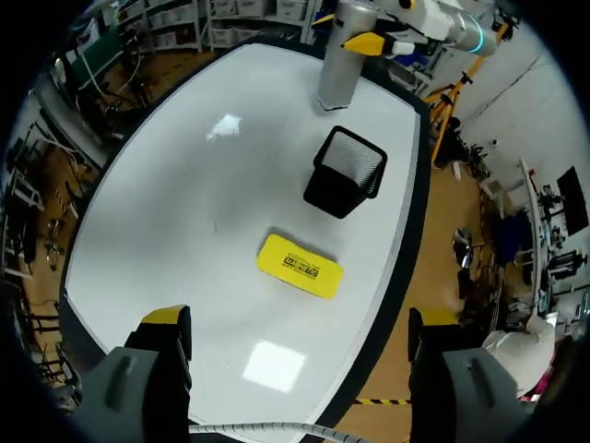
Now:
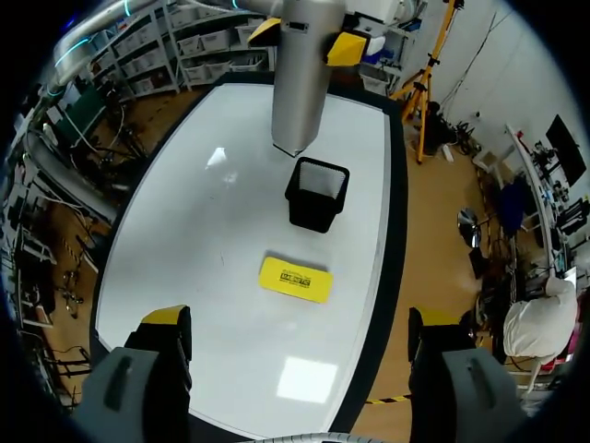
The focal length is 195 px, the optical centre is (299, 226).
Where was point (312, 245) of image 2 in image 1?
[324, 231]
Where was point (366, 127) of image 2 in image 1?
[396, 120]
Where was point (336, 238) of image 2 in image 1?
[351, 228]
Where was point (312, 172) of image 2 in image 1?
[343, 147]
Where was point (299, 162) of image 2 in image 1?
[333, 131]
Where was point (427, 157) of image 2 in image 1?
[436, 168]
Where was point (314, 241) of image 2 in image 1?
[327, 226]
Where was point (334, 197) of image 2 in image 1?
[358, 182]
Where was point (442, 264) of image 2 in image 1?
[431, 276]
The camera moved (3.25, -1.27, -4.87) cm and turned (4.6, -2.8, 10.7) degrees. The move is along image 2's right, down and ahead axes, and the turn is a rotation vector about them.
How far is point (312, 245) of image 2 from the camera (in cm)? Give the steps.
Same point in image 1: (324, 231)
Lens distortion: small
With the camera's turn undone = (324, 231) rotated by (-4.6, 2.8, -10.7) degrees = (336, 241)
Parallax in x = 336 - 312 = 24 px
Pixels from centre = 336 - 299 = 37 px
Depth = (focal length * move right - pixels from centre * move ahead) / parallax = (195 * 3.25 - 37 * (-4.87)) / 24 = (633.75 - (-180.19)) / 24 = 813.94 / 24 = 33.9 cm
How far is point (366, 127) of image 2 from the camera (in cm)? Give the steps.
Same point in image 1: (396, 120)
Lens distortion: too large to triangulate
Estimated depth: about 44.8 cm
